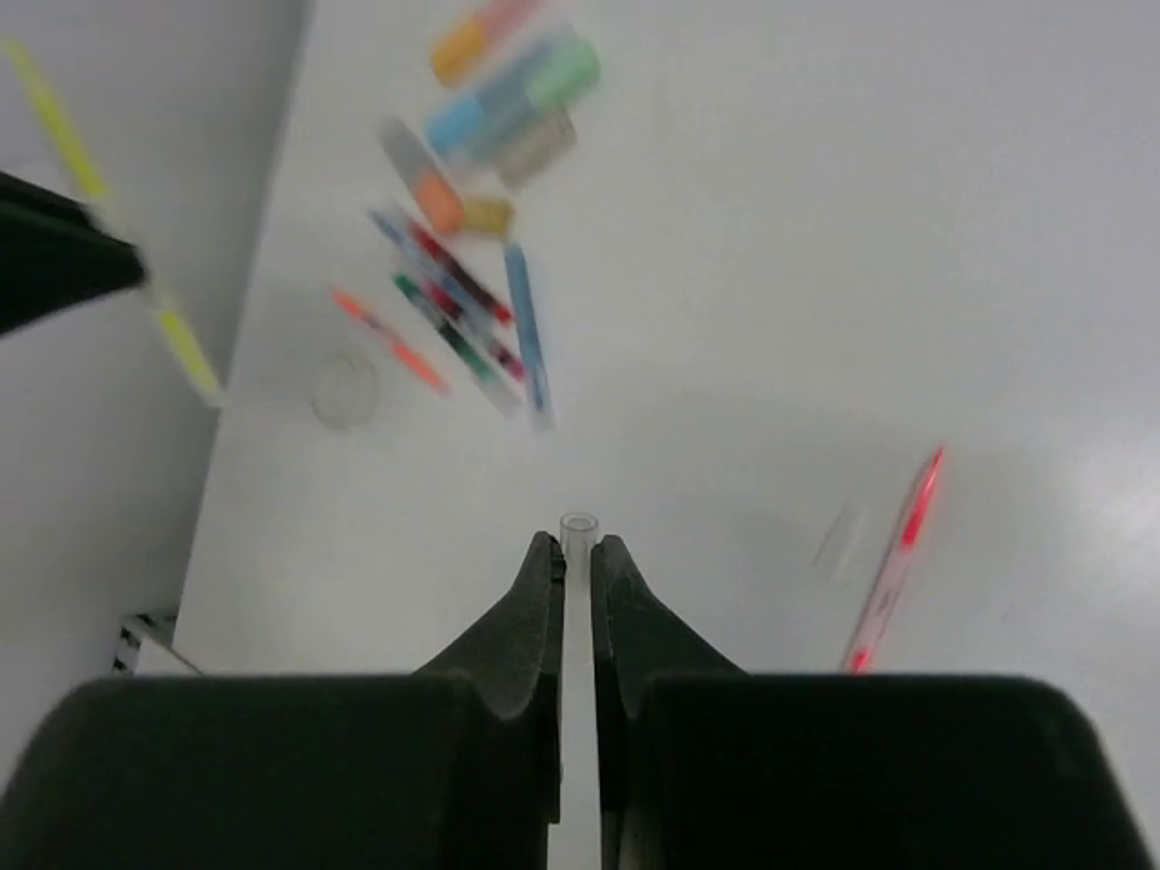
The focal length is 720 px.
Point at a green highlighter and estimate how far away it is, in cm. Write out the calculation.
Location: (570, 73)
Endpoints: (481, 162), (593, 50)
Apparent size = sqrt((593 - 481)^2 + (162 - 50)^2) = 158 px
True size: about 9.5 cm
Distance from the camera = focal length * true size / apparent size = 720 * 9.5 / 158 = 43.3 cm
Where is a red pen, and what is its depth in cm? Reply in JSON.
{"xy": [892, 579], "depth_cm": 31.5}
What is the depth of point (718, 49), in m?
0.38
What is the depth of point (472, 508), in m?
0.44
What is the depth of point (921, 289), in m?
0.32
